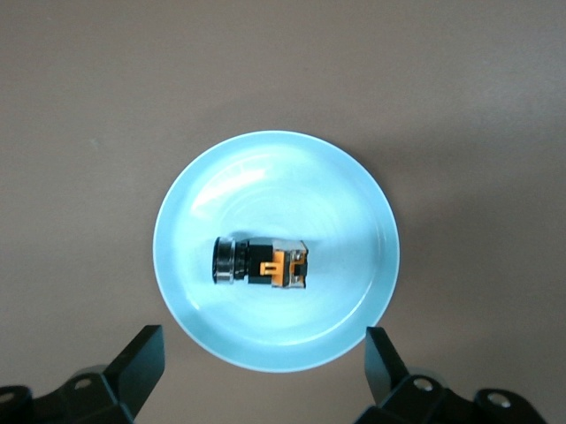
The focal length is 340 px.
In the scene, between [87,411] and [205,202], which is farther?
[205,202]

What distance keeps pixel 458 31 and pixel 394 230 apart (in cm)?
15.2

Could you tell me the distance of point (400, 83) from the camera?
0.832 ft

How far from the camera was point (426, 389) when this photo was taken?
10.2 centimetres

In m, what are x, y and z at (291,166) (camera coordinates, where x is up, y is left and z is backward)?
(0.037, -0.004, -0.258)

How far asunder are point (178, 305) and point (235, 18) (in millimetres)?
225

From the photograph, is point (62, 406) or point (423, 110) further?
point (423, 110)

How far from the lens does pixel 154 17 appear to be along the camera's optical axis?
0.850ft

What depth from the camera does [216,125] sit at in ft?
0.875

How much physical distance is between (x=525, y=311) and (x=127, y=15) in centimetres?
38.7

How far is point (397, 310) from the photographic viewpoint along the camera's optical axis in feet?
0.906

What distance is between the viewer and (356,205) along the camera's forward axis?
0.257 m

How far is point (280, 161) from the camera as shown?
25.7 cm

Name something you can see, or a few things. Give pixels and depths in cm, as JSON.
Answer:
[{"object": "plate", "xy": [355, 203], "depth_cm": 25.7}, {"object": "switch", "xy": [260, 264], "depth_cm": 24.0}]

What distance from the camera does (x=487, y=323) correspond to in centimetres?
27.2

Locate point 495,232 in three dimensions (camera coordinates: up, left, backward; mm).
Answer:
(-13, -162, -263)

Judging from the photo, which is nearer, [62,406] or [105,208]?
[62,406]

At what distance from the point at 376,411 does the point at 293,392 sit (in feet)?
0.756
